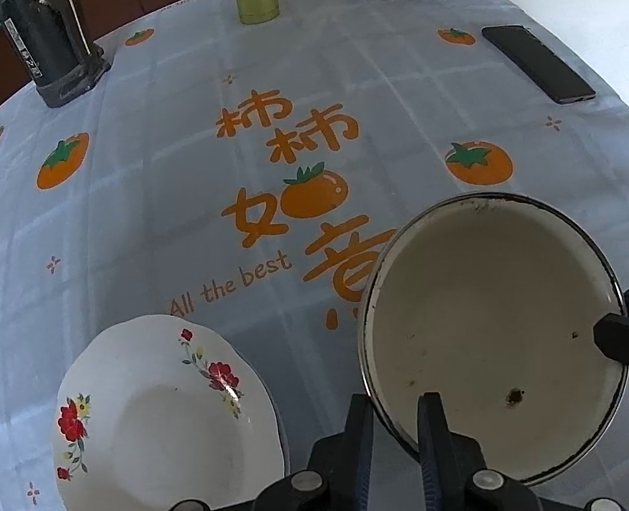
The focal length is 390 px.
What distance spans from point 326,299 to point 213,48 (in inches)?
15.70

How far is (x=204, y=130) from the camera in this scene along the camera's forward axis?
381 millimetres

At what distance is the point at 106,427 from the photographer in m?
0.230

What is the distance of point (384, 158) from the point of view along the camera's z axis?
0.331 metres

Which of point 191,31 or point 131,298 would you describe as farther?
point 191,31

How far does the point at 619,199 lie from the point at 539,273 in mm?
251

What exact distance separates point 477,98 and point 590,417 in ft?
1.137

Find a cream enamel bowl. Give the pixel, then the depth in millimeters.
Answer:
(495, 331), 152 millimeters

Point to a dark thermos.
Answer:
(37, 12)

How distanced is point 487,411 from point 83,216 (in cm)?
39.9

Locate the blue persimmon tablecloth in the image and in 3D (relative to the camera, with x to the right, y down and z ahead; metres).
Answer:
[134,224], at (-0.169, -0.033, 0.336)

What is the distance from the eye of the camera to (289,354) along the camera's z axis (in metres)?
0.260

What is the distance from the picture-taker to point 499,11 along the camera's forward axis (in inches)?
18.42

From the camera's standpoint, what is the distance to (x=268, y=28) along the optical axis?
47.5 cm

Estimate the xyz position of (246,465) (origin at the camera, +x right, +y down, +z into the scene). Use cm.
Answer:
(-4.6, 12.3, 20.7)

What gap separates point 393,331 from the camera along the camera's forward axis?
14.9cm

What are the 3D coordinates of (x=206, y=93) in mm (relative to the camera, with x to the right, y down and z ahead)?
(-132, -189, 414)

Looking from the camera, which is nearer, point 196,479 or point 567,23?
point 196,479

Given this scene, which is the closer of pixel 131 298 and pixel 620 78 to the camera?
pixel 131 298

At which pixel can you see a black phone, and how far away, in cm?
(539,62), 38.2 cm

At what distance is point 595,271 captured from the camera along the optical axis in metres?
0.122
